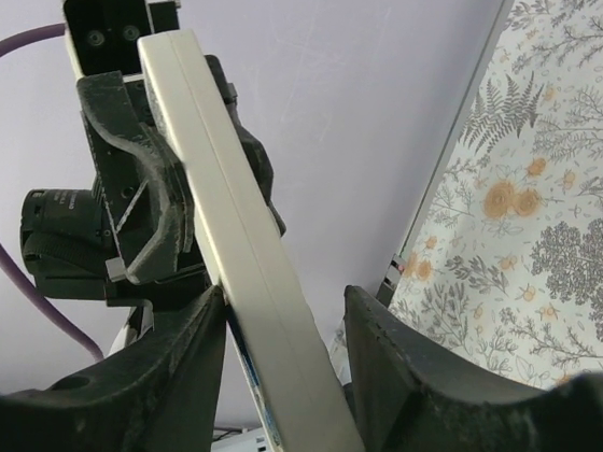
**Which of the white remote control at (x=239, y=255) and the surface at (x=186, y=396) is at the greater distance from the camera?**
It would be the white remote control at (x=239, y=255).

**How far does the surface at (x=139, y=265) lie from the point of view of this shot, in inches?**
The depth is 7 in.

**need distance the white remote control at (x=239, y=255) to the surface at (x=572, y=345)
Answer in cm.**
~39 cm

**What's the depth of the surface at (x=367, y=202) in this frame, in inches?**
It's roughly 29 in from the lens.

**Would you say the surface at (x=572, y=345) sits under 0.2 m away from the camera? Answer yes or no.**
No.

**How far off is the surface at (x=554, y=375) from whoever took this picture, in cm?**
That's 41 cm.

